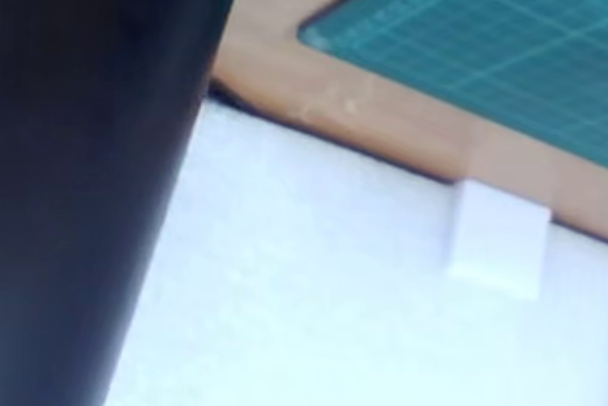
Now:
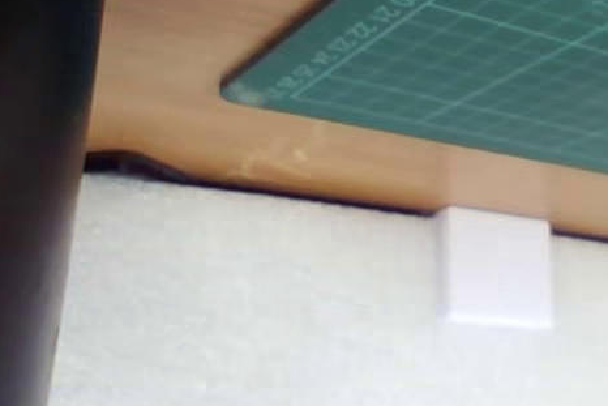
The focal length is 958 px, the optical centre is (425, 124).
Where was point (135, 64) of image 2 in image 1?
[238, 0]
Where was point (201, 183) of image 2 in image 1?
[265, 117]
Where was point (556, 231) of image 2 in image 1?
[556, 220]
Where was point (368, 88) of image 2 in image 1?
[413, 49]
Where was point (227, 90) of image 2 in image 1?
[303, 34]
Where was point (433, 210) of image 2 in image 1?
[453, 179]
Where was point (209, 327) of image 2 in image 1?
[252, 234]
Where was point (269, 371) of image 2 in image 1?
[294, 280]
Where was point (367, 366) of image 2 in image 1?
[375, 294]
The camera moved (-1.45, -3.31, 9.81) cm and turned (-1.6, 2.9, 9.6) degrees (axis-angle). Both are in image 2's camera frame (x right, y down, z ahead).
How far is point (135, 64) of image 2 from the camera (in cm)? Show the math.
Match in image 1: (238, 0)
Lens distortion: small
Without the rotation = (238, 0) rotated by (1.6, -2.9, -9.6) degrees = (166, 9)
Disparity in y = 9 - 64 = -55 px
Pixels from centre = 9 - 124 = -115 px
Depth = (focal length * move down - pixels from centre * move ahead) / disparity = (958 * (-3.31) - (-115) * 9.81) / (-55) = (-3170.98 - (-1128.15)) / (-55) = -2042.83 / (-55) = 37.1 cm
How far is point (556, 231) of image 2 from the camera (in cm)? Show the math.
Match in image 1: (556, 220)
Lens distortion: small
Without the rotation = (556, 220) rotated by (1.6, -2.9, -9.6) degrees = (519, 174)
Disparity in y = 174 - 231 = -57 px
Pixels from centre = 174 - 124 = 50 px
Depth = (focal length * move down - pixels from centre * move ahead) / disparity = (958 * (-3.31) - 50 * 9.81) / (-57) = (-3170.98 - 490.5) / (-57) = -3661.48 / (-57) = 64.2 cm
